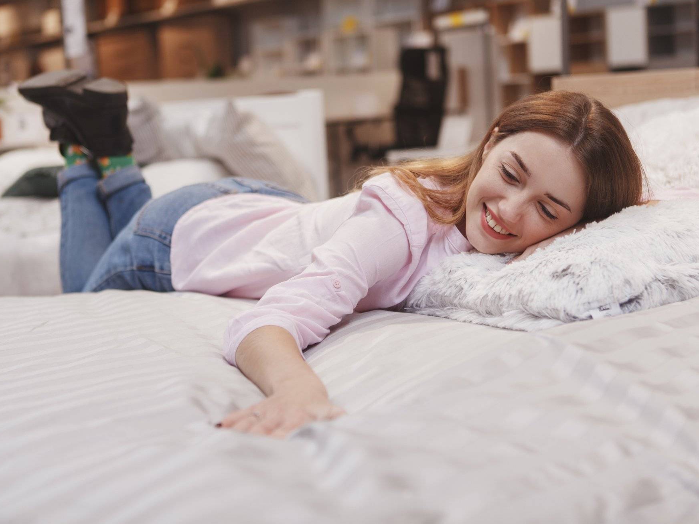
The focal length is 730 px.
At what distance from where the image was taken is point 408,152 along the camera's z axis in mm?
4758

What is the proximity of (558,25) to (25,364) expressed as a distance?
724 cm

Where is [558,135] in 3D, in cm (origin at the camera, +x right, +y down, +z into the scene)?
(30, -18, 107)

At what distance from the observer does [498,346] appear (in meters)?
0.81

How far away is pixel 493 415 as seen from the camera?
668 millimetres

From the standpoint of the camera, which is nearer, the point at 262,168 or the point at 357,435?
the point at 357,435

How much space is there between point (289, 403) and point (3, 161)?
10.9 feet

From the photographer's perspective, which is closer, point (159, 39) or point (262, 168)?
point (262, 168)

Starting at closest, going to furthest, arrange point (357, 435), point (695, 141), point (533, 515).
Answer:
point (533, 515) < point (357, 435) < point (695, 141)

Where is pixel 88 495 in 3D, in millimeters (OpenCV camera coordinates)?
(-204, 183, 568)

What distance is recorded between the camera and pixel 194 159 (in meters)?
2.89

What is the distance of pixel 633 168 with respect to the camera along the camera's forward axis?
1.14 m

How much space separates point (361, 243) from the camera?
1051 millimetres

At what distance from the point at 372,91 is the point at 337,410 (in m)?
5.84

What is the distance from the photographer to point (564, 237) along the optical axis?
3.45 feet

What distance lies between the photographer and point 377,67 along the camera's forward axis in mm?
7672

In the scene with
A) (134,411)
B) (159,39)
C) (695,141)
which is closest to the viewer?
(134,411)

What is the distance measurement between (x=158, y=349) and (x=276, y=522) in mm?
524

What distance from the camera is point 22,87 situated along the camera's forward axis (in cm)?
178

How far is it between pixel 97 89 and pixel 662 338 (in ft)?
4.82

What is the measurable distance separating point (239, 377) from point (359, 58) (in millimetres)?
7302

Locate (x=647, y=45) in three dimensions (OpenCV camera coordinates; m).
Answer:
(3.19, -2.32, 7.90)

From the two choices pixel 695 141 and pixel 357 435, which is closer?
pixel 357 435
